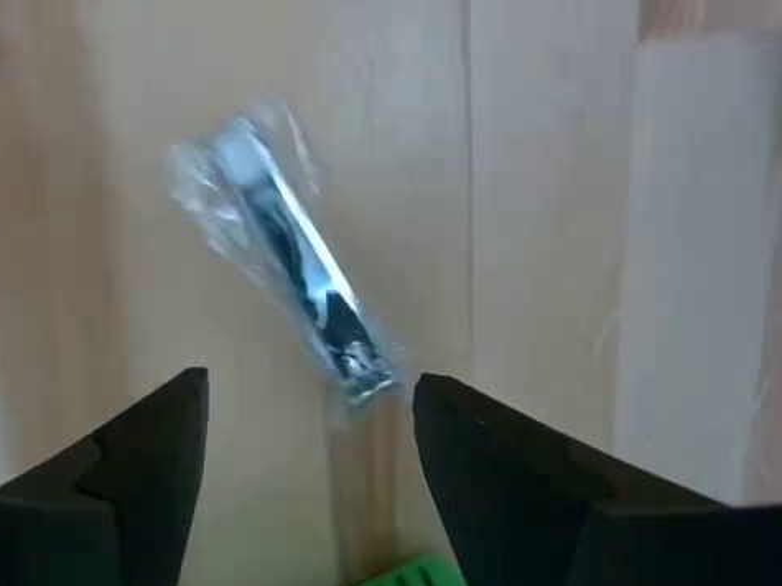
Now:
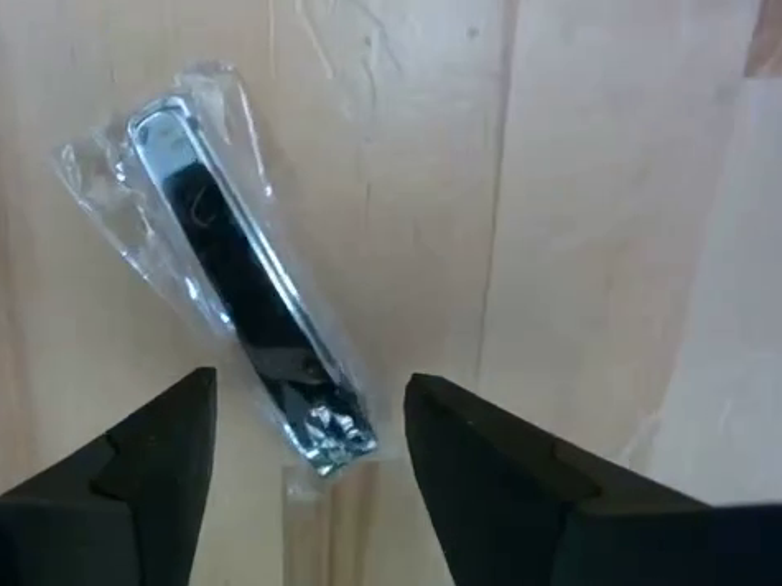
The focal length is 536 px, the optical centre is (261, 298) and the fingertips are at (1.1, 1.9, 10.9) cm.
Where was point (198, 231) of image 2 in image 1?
[266, 223]
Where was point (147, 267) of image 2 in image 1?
[225, 246]
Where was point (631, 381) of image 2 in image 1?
[591, 287]
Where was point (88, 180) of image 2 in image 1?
[182, 180]
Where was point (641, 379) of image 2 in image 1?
[599, 285]
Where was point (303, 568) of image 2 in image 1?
[346, 483]
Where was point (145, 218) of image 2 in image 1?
[225, 209]
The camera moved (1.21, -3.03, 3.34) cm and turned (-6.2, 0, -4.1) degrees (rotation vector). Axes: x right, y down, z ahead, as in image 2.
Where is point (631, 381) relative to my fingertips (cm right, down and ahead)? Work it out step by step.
Match in image 1: (591, 287)
Lens distortion: small
Without the rotation = (591, 287) rotated by (6.2, 0, 4.1) degrees = (595, 253)
Disparity in y = 253 - 381 = -128 px
Pixels from centre = 253 - 298 = -45 px
Depth = (focal length * move down - pixels from centre * move ahead) / disparity = (536 * (-3.03) - (-45) * 3.34) / (-128) = (-1624.08 - (-150.3)) / (-128) = -1473.78 / (-128) = 11.5 cm
Right of the camera = (x - centre x) * depth / focal length = (631 - 261) * 11.5 / 536 = 7.9 cm
Down from the camera = (y - centre y) * depth / focal length = (381 - 298) * 11.5 / 536 = 1.8 cm
From the fingertips = (right, down, depth) - fingertips = (7.9, 1.8, 11.5) - (1.1, 1.9, 10.9) = (6.8, -0.1, 0.6) cm
Between the fingers? no
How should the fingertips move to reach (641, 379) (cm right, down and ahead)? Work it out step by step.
Match in image 1: (599, 285)
Lens distortion: small
Without the rotation = (599, 285) rotated by (6.2, 0, 4.1) degrees = (603, 251)
Disparity in y = 251 - 379 = -128 px
Pixels from centre = 251 - 298 = -47 px
Depth = (focal length * move down - pixels from centre * move ahead) / disparity = (536 * (-3.03) - (-47) * 3.34) / (-128) = (-1624.08 - (-156.98)) / (-128) = -1467.1 / (-128) = 11.5 cm
Right of the camera = (x - centre x) * depth / focal length = (641 - 261) * 11.5 / 536 = 8.2 cm
Down from the camera = (y - centre y) * depth / focal length = (379 - 298) * 11.5 / 536 = 1.7 cm
From the fingertips = (right, down, depth) - fingertips = (8.2, 1.7, 11.5) - (1.1, 1.9, 10.9) = (7.1, -0.2, 0.6) cm
Between the fingers? no
